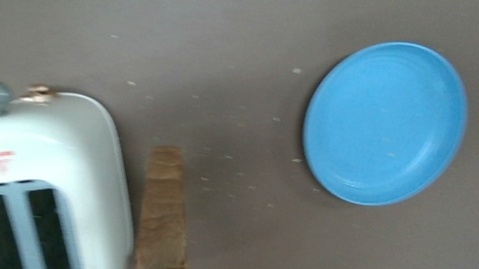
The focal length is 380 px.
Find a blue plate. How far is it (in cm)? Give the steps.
Location: (385, 124)
Edges: (304, 123), (465, 123)
Apparent size = 465 − 304 = 161 px
True size ≈ 20.0 cm
Depth = focal length × true size ÷ apparent size = 380 × 20.0 ÷ 161 = 47.2 cm
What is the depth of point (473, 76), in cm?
46.6
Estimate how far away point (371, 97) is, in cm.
45.8
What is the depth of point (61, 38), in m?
0.423
